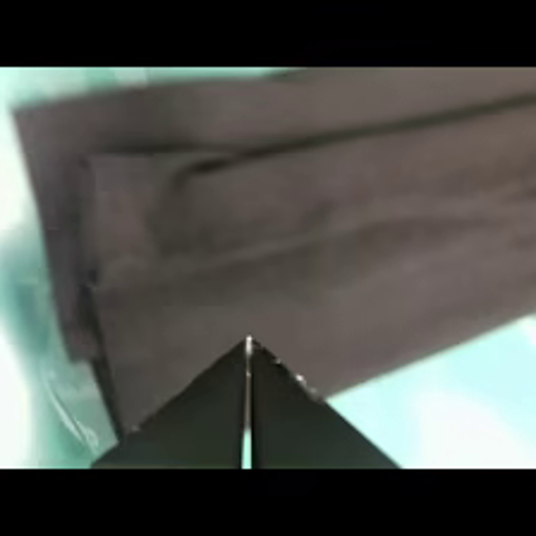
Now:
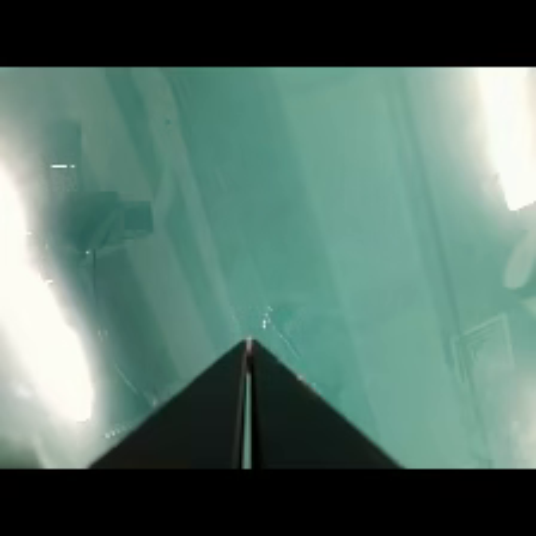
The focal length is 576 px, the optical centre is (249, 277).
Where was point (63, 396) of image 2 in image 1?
out of view
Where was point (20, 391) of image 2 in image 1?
out of view
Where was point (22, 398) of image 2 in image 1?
out of view
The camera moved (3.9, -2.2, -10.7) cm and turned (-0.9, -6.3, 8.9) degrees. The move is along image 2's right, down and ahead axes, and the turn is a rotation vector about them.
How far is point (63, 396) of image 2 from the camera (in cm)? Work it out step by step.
Match in image 1: out of view, so can't triangulate
Depth by eye ~ 36.3 cm
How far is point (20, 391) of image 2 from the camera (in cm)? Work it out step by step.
Match in image 1: out of view, so can't triangulate
Depth by eye ~ 35.7 cm
